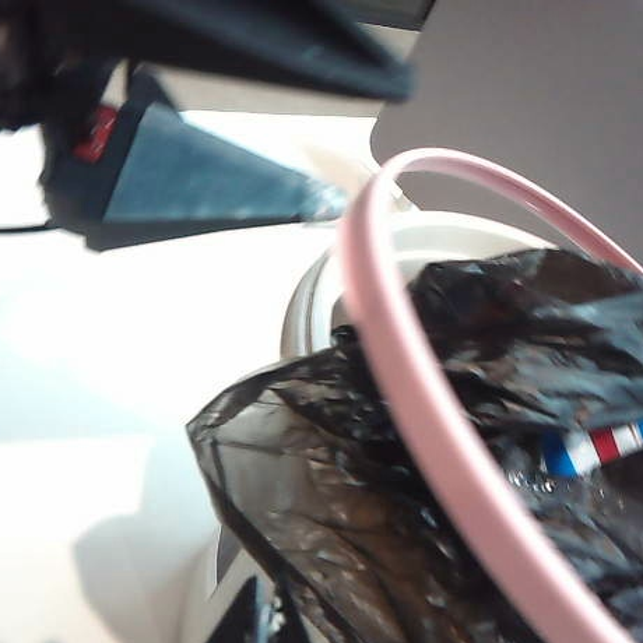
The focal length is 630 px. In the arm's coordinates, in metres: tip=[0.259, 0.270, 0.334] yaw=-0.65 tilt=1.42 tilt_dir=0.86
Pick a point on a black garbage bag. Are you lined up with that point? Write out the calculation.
Black garbage bag: at (554, 341)
Going straight down, the gripper lands: below the image
Gap right in the image ~ 0.074 m
Gap up in the image ~ 0.083 m
Image right, in the arm's axes = (cos(yaw), sin(yaw)) = (cos(-0.65), sin(-0.65)) = (0.796, -0.605)
Image up, in the arm's axes = (-sin(yaw), cos(yaw)) = (0.605, 0.796)
Move = gap right * image right + gap up * image up = 0.074 * (0.796, -0.605) + 0.083 * (0.605, 0.796) = (0.109, 0.021) m
Goal = tip + move = (0.259, 0.270) + (0.109, 0.021) = (0.368, 0.291) m
Length of the move = sqrt(0.109**2 + 0.021**2) = 0.111 m
Lined up (within 0.02 m)? 0.111 >= 0.02, so no
